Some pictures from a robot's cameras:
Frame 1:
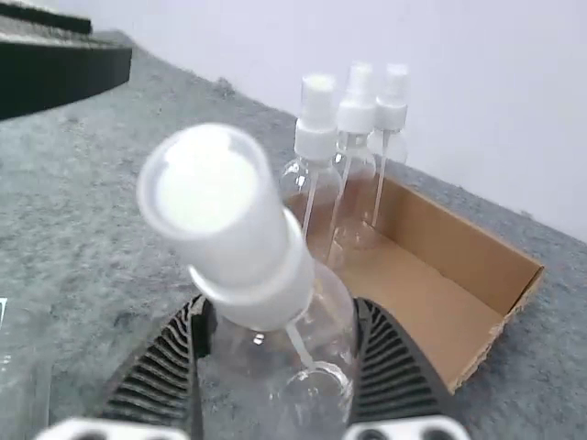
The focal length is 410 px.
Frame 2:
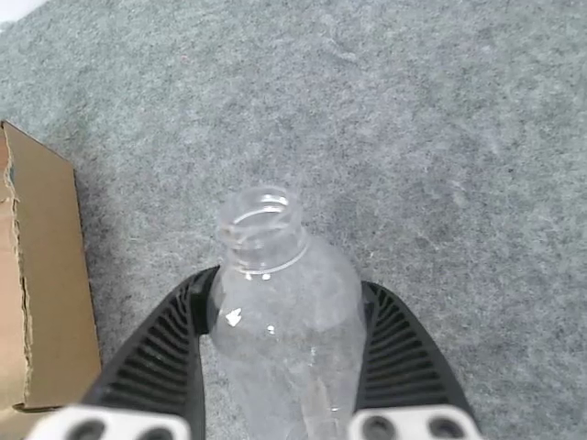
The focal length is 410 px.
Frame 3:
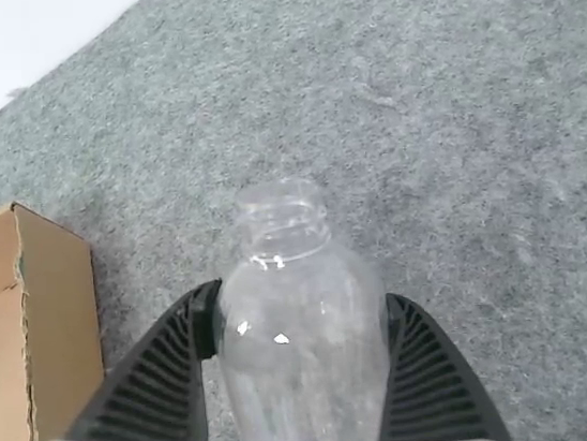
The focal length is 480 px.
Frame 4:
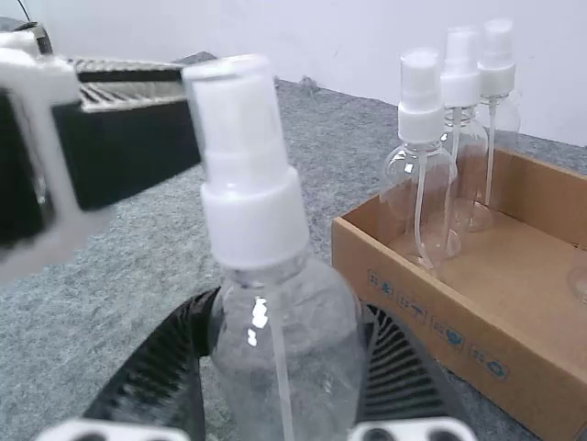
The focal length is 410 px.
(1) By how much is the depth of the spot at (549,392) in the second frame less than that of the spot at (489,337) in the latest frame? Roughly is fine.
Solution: 0.03 m
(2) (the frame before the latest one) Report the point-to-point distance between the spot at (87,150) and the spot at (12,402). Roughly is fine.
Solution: 0.16 m
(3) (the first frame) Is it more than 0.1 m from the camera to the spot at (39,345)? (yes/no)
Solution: Yes
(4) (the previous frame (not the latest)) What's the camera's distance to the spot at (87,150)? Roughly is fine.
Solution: 0.34 m
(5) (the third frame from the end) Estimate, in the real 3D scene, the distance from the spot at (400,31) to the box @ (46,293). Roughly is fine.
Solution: 0.24 m
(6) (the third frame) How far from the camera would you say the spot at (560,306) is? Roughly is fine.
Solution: 0.19 m
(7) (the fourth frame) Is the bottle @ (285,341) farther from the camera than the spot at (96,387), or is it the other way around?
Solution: The spot at (96,387)
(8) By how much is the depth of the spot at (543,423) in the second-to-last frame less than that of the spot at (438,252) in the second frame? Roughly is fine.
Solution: 0.03 m
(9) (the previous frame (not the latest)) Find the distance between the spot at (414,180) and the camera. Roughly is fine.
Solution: 0.24 m
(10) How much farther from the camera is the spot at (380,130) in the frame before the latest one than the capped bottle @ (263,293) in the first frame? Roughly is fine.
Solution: 0.17 m
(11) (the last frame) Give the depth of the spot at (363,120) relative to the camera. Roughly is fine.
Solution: 0.50 m
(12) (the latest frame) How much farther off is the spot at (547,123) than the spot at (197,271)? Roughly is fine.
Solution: 0.12 m
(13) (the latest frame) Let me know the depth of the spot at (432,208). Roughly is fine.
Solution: 0.26 m
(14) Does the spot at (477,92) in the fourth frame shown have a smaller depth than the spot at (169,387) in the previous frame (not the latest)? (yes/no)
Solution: No
